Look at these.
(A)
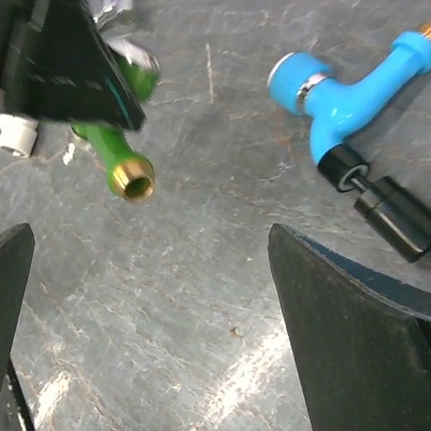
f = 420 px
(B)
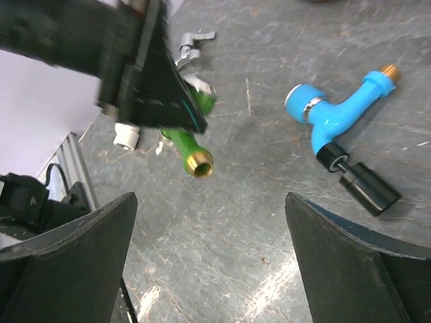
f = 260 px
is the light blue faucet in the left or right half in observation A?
right
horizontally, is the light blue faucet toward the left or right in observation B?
right
